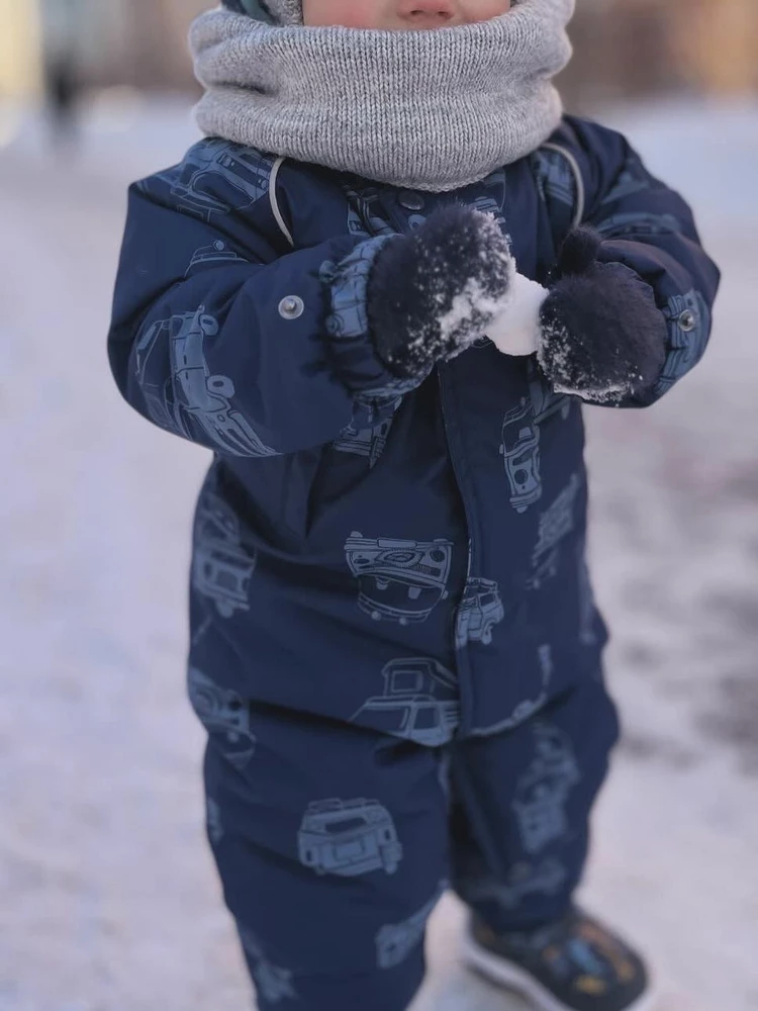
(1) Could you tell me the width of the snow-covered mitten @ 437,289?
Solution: 6.7cm, roughly.
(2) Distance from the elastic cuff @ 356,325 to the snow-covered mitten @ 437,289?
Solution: My estimate is 4.9cm.
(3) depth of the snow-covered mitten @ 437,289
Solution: 94.0cm or so.
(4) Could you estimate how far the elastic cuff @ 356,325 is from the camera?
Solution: I'd say 95.8cm.
